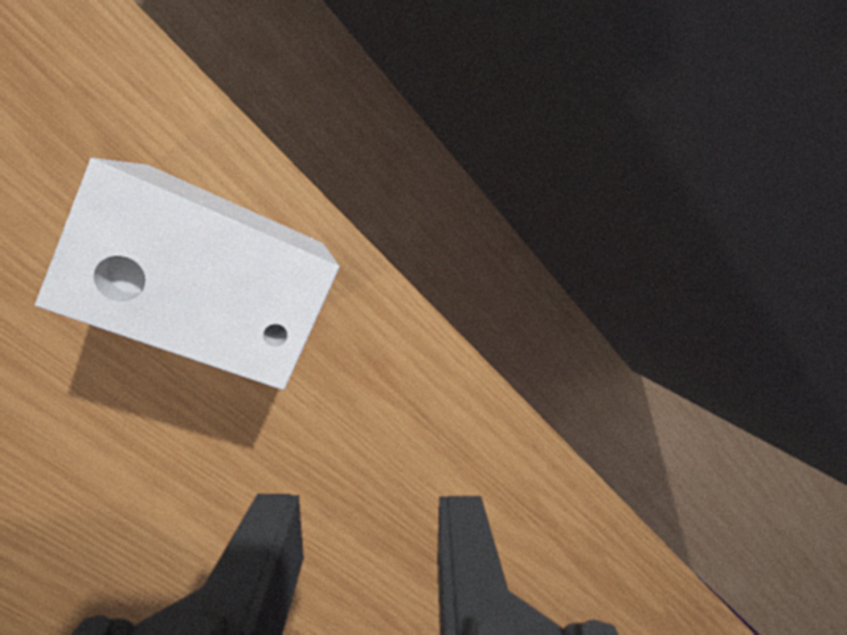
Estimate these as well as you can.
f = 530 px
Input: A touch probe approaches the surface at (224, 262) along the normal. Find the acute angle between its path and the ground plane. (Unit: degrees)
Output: 90
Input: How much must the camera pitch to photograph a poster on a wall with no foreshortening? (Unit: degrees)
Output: 69
